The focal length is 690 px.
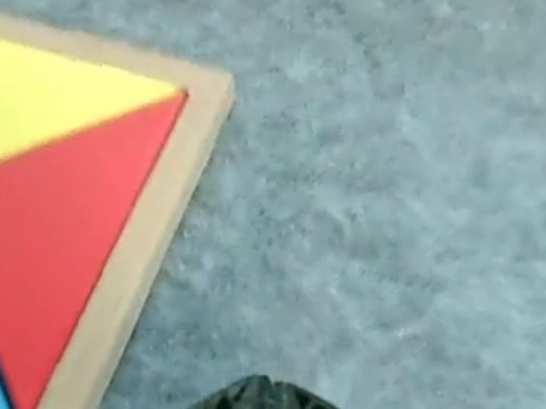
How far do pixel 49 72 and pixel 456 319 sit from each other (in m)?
0.127

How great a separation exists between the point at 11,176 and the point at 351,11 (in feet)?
0.367

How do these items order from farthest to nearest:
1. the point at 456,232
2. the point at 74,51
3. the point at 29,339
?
the point at 74,51, the point at 456,232, the point at 29,339

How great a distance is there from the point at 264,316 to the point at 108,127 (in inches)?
2.57

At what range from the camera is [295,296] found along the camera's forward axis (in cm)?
17.2

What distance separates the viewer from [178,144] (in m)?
0.186

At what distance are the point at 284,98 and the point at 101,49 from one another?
52 mm

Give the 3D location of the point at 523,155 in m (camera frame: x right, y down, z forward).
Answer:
(0.070, -0.014, 0.192)

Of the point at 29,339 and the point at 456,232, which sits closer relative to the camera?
the point at 29,339

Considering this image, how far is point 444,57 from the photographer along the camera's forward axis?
0.210 metres

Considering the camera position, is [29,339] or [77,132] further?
[77,132]

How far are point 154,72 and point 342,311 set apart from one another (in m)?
0.085

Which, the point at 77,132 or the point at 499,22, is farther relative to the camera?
the point at 499,22

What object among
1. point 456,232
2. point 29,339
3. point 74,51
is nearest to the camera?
point 29,339

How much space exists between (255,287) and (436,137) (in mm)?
68

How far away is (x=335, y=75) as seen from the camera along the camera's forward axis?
0.207 m

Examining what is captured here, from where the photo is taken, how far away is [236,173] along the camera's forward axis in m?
0.191

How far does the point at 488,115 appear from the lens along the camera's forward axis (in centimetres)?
19.9

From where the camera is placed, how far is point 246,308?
171 millimetres

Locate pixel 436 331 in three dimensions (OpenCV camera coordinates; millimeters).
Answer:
(40, 31, 167)

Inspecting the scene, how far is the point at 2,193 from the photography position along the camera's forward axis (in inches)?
7.00

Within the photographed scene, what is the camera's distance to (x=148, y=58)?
200 mm

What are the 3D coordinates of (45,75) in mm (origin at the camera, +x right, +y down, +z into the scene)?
(-62, -35, 197)
